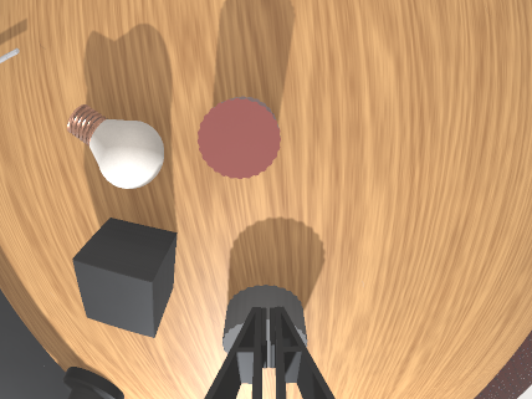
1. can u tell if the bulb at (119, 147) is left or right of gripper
Left.
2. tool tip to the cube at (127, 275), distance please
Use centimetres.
7 cm.
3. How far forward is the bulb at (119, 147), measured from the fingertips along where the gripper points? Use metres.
0.04 m.
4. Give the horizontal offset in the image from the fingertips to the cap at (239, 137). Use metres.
0.01 m to the left.
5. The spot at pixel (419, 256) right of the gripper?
Yes.
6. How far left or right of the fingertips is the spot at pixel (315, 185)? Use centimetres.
3 cm to the right.
